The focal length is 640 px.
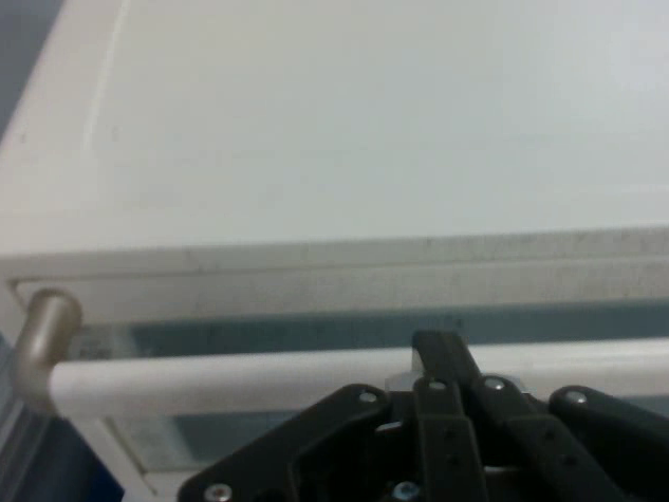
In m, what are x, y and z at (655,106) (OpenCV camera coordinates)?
(0.143, -0.064, 0.286)

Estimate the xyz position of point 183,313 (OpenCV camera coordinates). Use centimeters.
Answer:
(-6.5, 2.7, 27.5)

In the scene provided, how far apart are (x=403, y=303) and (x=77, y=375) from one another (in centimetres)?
13.1

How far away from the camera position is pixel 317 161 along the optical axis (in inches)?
10.84

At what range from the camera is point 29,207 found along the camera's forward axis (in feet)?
0.870

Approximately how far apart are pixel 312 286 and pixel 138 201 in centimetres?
8.0

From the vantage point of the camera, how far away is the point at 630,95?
0.957 ft

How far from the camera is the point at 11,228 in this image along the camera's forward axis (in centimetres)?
25.8

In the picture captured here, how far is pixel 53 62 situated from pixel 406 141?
18.6 centimetres

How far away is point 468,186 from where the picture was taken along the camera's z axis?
0.261m

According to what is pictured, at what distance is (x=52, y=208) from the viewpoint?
0.264m

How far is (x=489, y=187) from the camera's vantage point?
10.25 inches

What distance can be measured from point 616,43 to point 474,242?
145 mm

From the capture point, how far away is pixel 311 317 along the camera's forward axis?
0.913 feet

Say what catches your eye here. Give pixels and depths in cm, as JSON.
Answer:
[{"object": "handle", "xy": [240, 371], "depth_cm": 23.6}]
